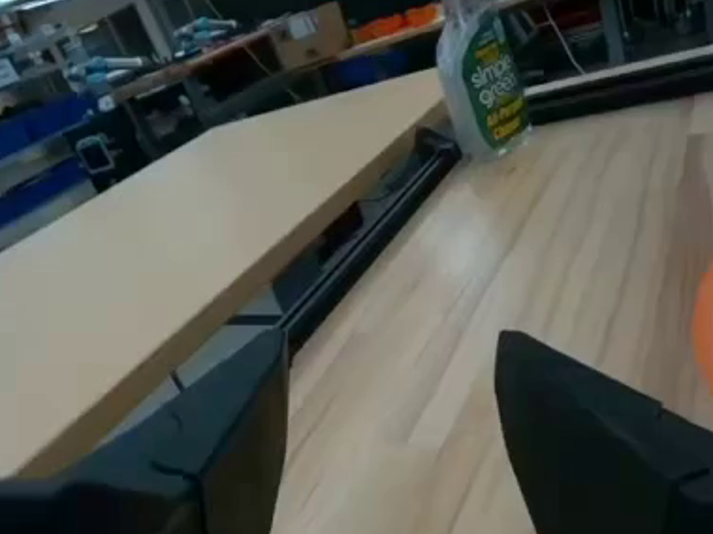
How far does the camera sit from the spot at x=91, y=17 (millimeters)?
4981
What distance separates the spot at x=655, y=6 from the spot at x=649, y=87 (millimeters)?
2647
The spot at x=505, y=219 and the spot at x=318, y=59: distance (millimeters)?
2954
